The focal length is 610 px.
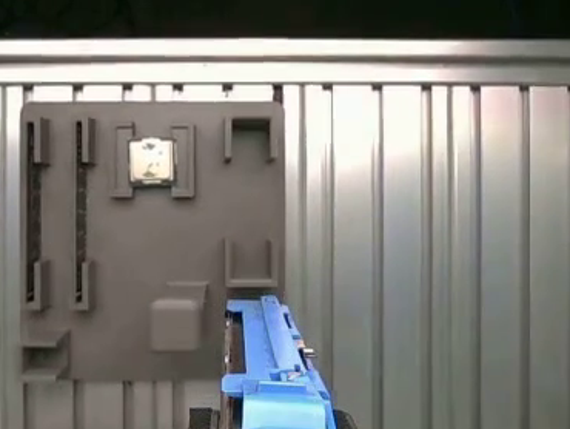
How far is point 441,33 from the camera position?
1361mm

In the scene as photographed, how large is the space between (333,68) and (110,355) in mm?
289

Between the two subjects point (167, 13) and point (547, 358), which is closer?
point (547, 358)

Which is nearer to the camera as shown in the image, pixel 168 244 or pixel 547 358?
pixel 168 244

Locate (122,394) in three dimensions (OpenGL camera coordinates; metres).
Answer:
(-0.130, -0.143, -0.479)

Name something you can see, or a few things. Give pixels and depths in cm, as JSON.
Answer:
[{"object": "grey fixture plate", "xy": [154, 230], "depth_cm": 47.1}, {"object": "disk", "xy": [273, 401], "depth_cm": 12.9}]

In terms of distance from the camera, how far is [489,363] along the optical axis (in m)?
0.508

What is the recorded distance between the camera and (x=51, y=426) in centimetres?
47.6

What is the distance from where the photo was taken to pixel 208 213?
0.475 meters

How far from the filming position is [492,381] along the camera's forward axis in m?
0.508

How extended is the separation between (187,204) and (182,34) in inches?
36.69

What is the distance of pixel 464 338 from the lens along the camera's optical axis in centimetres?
50.6

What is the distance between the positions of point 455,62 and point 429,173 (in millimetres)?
93

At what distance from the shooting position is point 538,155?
509 mm

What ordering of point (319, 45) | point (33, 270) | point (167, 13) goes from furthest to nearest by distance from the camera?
point (167, 13), point (319, 45), point (33, 270)

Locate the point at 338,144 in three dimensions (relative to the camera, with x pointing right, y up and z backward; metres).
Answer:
(0.042, 0.056, -0.494)

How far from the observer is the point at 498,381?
0.509 meters

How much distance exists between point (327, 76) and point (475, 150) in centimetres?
13.4
